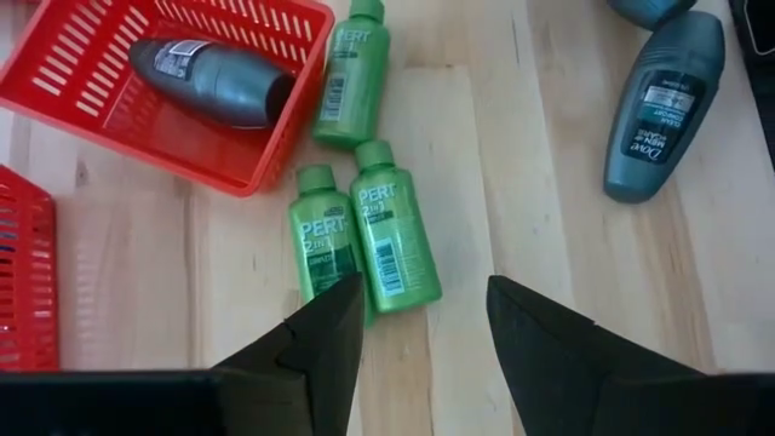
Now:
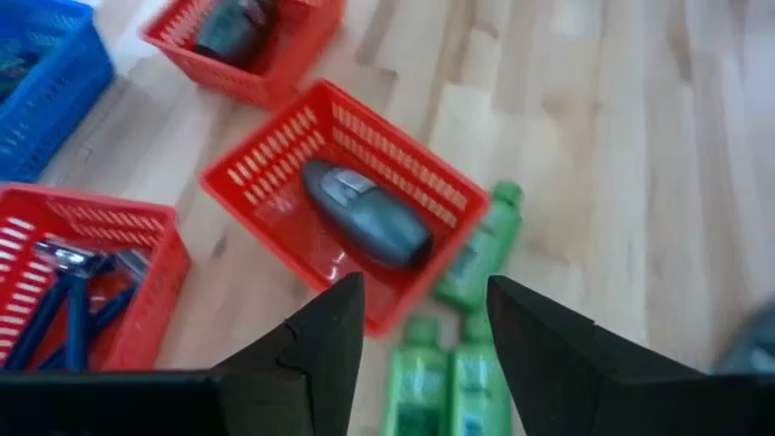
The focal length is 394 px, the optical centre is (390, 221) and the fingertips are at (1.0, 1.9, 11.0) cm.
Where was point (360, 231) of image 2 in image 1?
[208, 99]
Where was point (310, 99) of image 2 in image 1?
out of view
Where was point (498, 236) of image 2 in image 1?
[363, 57]
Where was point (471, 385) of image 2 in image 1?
[376, 212]
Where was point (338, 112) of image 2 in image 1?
out of view
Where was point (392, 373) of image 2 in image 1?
[294, 230]
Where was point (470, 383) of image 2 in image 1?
[374, 210]
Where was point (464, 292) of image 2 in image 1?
[347, 127]
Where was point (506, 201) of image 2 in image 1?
[366, 16]
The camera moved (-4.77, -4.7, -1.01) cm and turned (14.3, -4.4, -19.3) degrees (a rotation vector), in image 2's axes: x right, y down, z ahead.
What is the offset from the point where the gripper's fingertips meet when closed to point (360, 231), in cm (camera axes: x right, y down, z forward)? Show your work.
Match in image 1: (208, 99)
Lens distortion: small
With the camera's turn undone = (208, 99) rotated by (-14.3, 4.4, 19.3) degrees = (283, 158)
Disparity in x = 283 - 360 = -77 px
Pixels from centre = 283 - 390 = -107 px
Depth = (focal length * move right - pixels from centre * move ahead) / disparity = (394 * (-4.77) - (-107) * (-1.01)) / (-77) = (-1879.38 - 108.07) / (-77) = -1987.45 / (-77) = 25.8 cm
Right of the camera = (x - centre x) * depth / focal length = (360 - 390) * 25.8 / 394 = -2.0 cm
Down from the camera = (y - centre y) * depth / focal length = (231 - 221) * 25.8 / 394 = 0.7 cm
Offset = (right, down, depth) - fingertips = (-2.0, 0.7, 25.8) - (1.0, 1.9, 11.0) = (-3.0, -1.2, 14.8) cm
Between the fingers? no
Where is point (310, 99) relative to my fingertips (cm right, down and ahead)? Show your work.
Match in image 1: out of view, so can't triangulate
Depth ≈ 28.3 cm
Right of the camera = (x - centre x) * depth / focal length = (310 - 390) * 28.3 / 394 = -5.7 cm
Down from the camera = (y - centre y) * depth / focal length = (99 - 221) * 28.3 / 394 = -8.8 cm
Offset = (right, down, depth) - fingertips = (-5.7, -8.8, 28.3) - (1.0, 1.9, 11.0) = (-6.7, -10.7, 17.3) cm
Between the fingers? no
